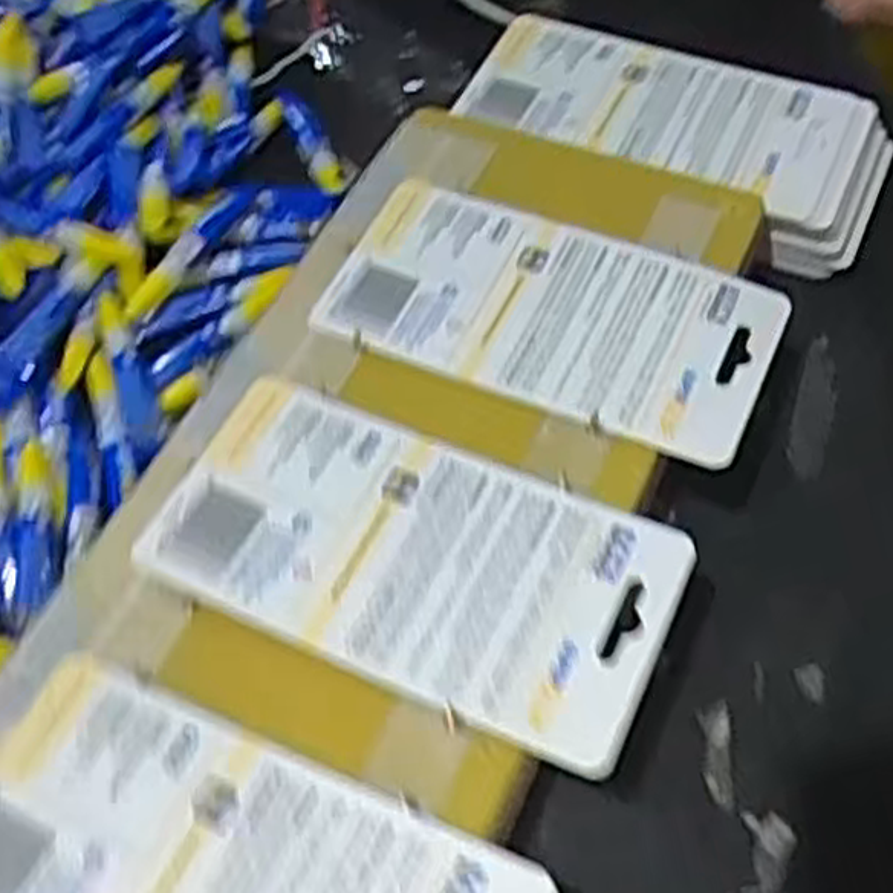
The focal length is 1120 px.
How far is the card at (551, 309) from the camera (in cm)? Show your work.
Edge pixels: (351, 251), (761, 391)
True span ≈ 16.8 cm
Span in pixels = √((761 - 351)² + (391 - 251)²) = 433 px
Distance = focal length · true span / span in pixels = 1120 · 16.8 / 433 = 43.5 cm
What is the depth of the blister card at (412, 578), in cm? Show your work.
Edge pixels: (183, 475), (655, 662)
True span ≈ 17.0 cm
Span in pixels = √((655 - 183)² + (662 - 475)²) = 508 px
Distance = focal length · true span / span in pixels = 1120 · 17.0 / 508 = 37.5 cm
